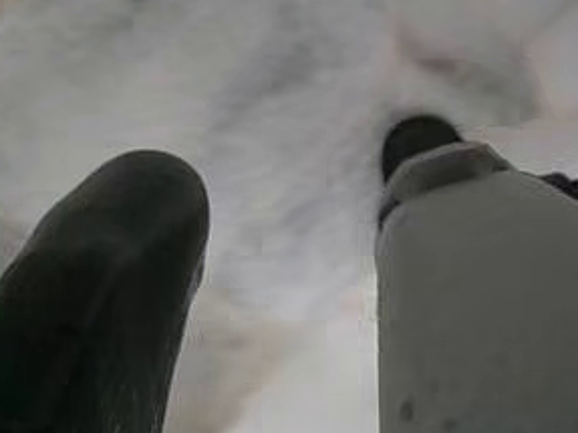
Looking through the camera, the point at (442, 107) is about 0.580 m away.
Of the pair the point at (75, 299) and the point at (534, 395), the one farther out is the point at (534, 395).
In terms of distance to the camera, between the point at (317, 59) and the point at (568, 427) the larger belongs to the point at (317, 59).
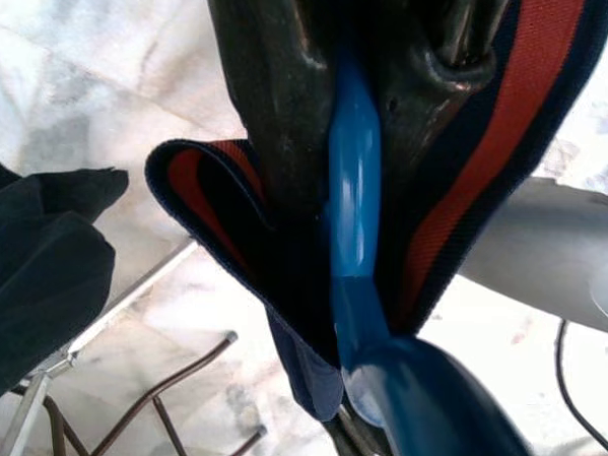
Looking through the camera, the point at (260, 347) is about 1.066 m away.
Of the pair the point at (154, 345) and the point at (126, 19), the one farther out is the point at (154, 345).
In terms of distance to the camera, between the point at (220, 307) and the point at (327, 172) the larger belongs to the point at (220, 307).
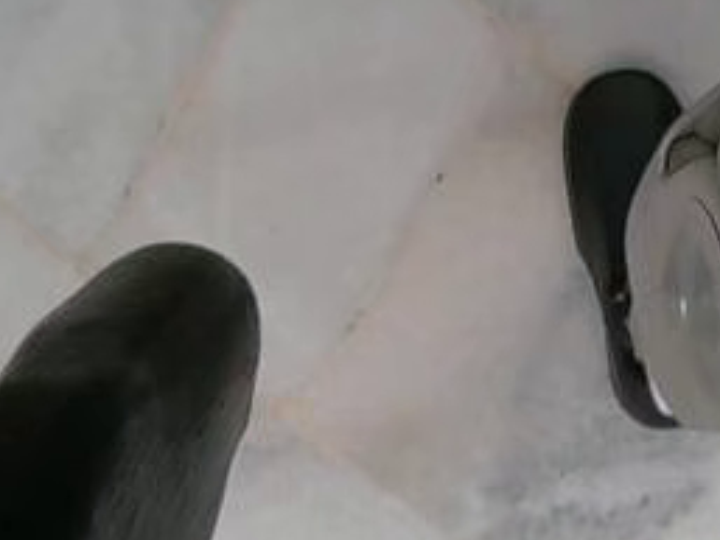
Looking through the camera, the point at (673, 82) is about 0.579 m away.
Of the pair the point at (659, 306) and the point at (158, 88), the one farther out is the point at (158, 88).
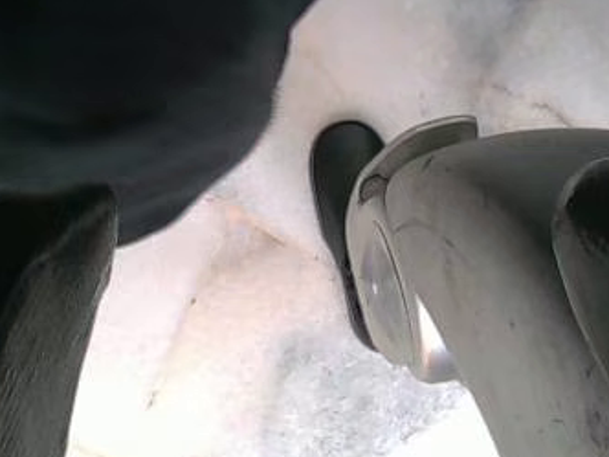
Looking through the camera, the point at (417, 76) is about 0.604 m away.
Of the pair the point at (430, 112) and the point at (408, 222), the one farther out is the point at (430, 112).
